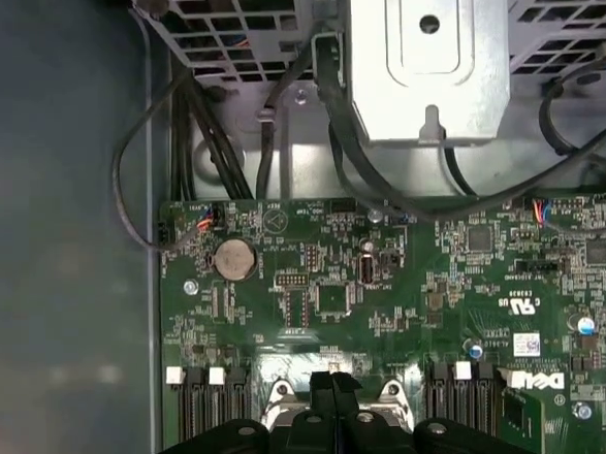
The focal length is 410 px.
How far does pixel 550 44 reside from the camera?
0.18 metres

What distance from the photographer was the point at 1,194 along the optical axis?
11.2 cm

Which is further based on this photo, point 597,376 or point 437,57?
point 597,376

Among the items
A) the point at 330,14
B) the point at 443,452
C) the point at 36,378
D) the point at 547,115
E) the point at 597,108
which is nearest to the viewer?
the point at 443,452

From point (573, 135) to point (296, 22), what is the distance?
159 mm

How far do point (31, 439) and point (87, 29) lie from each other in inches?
5.56

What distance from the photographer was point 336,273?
0.20m

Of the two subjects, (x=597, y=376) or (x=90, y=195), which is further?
(x=597, y=376)

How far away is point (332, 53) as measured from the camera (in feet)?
0.47

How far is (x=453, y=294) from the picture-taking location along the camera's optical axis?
0.20 metres

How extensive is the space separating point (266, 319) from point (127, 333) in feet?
0.21

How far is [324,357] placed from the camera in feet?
0.67

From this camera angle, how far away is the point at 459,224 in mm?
203

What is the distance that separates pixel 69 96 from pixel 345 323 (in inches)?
5.98

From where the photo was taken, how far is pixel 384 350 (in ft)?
0.67

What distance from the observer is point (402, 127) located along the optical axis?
0.408 feet

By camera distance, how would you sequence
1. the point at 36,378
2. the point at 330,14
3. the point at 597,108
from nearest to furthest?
the point at 36,378 → the point at 330,14 → the point at 597,108

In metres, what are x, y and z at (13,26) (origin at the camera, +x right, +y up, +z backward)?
(-0.084, 0.058, -0.119)

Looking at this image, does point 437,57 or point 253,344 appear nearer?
point 437,57

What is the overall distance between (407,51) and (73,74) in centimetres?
11.5

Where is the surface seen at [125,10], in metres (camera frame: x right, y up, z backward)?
(-0.079, 0.096, -0.182)

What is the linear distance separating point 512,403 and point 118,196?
0.20 meters

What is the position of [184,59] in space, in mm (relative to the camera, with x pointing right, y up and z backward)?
(-54, 76, -187)
